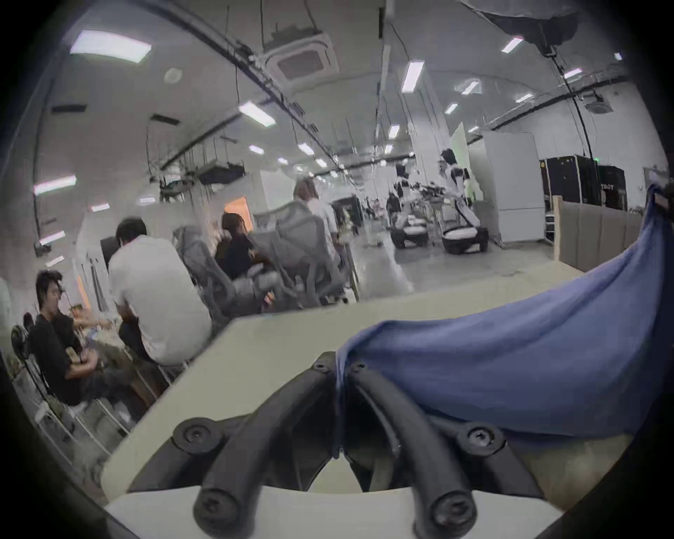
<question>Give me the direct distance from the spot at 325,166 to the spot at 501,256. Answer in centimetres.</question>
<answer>671.3 cm</answer>
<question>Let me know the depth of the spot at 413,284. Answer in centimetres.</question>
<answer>218.6 cm</answer>
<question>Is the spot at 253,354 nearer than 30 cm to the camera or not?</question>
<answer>no</answer>
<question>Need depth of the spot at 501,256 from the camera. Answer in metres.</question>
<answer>2.131 m</answer>
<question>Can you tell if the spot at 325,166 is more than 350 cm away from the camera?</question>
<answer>yes</answer>
